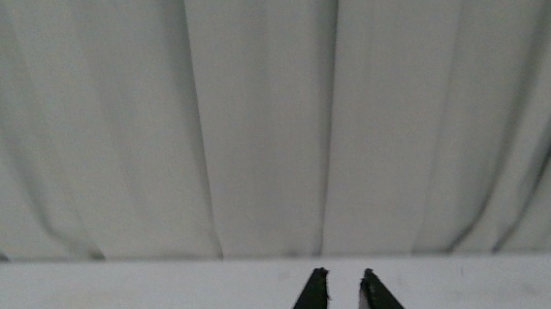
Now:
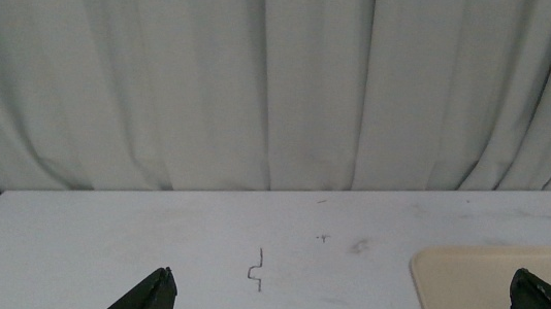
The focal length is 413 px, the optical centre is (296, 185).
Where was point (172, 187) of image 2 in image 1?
[104, 256]
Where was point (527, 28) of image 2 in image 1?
[537, 70]
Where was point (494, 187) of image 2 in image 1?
[495, 249]
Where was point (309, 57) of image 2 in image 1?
[252, 110]
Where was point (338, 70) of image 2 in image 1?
[293, 125]
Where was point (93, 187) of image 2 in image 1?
[7, 258]
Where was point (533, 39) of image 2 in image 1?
[545, 84]
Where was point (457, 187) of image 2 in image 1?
[449, 250]
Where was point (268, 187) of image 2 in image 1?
[220, 254]
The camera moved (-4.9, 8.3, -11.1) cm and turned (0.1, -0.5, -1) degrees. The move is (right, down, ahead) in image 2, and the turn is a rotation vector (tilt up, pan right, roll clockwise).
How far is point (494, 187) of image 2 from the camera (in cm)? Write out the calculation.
Match in image 1: (495, 249)
Lens distortion: small
Without the rotation = (495, 249) rotated by (-0.1, 0.5, 1) degrees = (498, 254)
Shift in y = 254 - 187 = 67 px
Pixels from centre = 254 - 185 = 69 px
Depth = (focal length * move down - pixels from centre * move ahead) / shift = (413 * 8.3 - 69 * (-11.1)) / 67 = (3427.9 - (-765.9)) / 67 = 4193.8 / 67 = 62.6 cm
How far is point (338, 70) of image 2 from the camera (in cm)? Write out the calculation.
Match in image 1: (293, 125)
Lens distortion: small
Without the rotation = (293, 125) rotated by (-0.1, 0.5, 1) degrees = (298, 126)
Shift in y = 126 - 70 = 56 px
Pixels from centre = 126 - 185 = -59 px
Depth = (focal length * move down - pixels from centre * move ahead) / shift = (413 * 8.3 - (-59) * (-11.1)) / 56 = (3427.9 - 654.9) / 56 = 2773 / 56 = 49.5 cm
